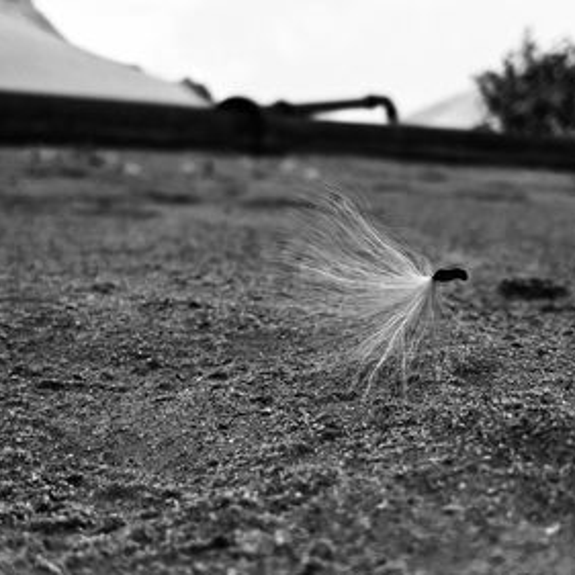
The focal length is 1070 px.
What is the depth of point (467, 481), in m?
0.189
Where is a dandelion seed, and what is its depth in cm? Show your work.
Pixel: (365, 283)
Edges: (307, 199), (416, 357)
Size in the image = sqrt((416 - 307)^2 + (357 - 199)^2) = 192 px
Real size: about 4.5 cm
Depth = focal length * real size / size in the image = 1070 * 4.5 / 192 = 25.1 cm
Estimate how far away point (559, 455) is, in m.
0.195
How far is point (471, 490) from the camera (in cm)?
18.6
